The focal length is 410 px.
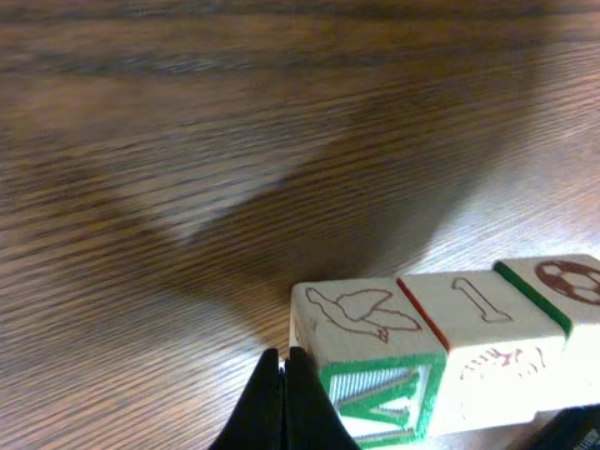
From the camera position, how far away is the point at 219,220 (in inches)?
3.58

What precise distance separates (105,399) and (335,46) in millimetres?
96

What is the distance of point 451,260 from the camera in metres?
0.150

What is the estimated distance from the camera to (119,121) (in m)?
0.072

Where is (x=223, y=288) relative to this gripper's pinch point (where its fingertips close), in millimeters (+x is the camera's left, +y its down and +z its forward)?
(15, -19, 3)

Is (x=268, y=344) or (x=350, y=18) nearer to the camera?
(x=350, y=18)

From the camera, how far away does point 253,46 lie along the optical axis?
0.266 ft

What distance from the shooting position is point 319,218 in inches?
4.20

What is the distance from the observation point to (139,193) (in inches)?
3.11

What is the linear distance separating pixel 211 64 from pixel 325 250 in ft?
0.186

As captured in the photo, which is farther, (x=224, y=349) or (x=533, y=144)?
(x=533, y=144)

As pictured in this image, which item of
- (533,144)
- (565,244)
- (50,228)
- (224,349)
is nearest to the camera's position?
(50,228)

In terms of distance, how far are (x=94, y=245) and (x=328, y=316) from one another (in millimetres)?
52

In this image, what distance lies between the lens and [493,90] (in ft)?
0.418

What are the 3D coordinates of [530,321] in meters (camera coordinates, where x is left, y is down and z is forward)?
(-0.054, 0.023, 0.096)

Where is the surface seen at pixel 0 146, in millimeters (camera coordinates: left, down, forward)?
(49, -13, 64)

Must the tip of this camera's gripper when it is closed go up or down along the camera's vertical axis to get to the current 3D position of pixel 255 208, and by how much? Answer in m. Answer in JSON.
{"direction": "up", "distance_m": 0.038}

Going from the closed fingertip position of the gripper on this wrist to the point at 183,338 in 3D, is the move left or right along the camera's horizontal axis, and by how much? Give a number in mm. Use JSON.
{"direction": "left", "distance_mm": 25}

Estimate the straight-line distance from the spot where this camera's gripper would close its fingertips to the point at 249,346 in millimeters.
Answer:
18

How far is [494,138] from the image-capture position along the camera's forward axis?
0.451 ft

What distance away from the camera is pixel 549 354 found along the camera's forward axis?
93mm

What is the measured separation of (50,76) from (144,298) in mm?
47

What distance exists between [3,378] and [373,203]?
0.095 m

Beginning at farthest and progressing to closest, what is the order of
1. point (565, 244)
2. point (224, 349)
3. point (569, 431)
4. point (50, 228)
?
point (569, 431) > point (565, 244) > point (224, 349) > point (50, 228)

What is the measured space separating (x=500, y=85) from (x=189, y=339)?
4.69 inches

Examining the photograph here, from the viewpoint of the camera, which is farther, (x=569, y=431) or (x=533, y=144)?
(x=569, y=431)

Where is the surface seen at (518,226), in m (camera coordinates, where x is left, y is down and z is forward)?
(-0.090, 0.001, 0.169)
